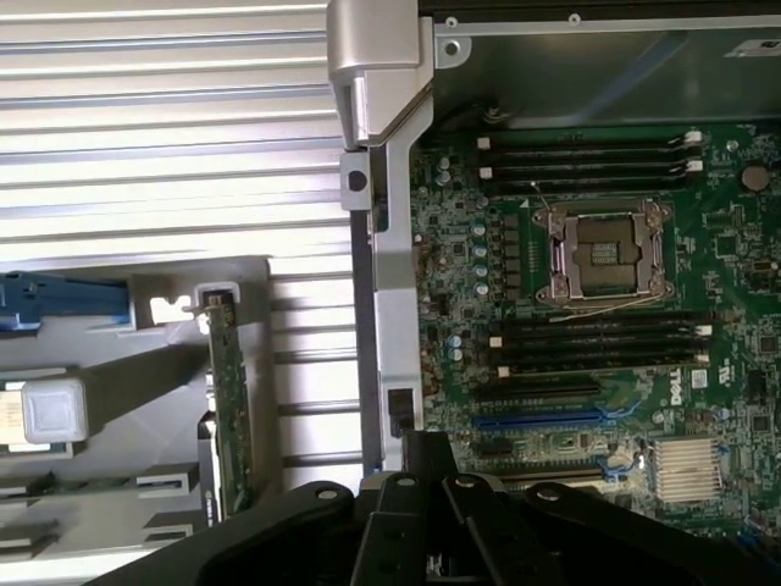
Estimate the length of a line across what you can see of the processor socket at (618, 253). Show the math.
Real span ≈ 8.0 cm
Edge pixels: (550, 256), (661, 252)
Span in the image = √((661 - 550)² + (256 - 252)²) = 111 px
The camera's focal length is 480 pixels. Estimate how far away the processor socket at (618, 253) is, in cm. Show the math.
Distance from the camera = focal length · real span / span in the image = 480 · 8.0 / 111 = 34.6 cm
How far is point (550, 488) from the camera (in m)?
0.11
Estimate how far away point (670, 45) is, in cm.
22.4
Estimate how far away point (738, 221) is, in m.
0.35
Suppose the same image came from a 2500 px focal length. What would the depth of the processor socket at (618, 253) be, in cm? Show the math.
Distance from the camera = focal length · real span / span in the image = 2500 · 8.0 / 111 = 180.2 cm
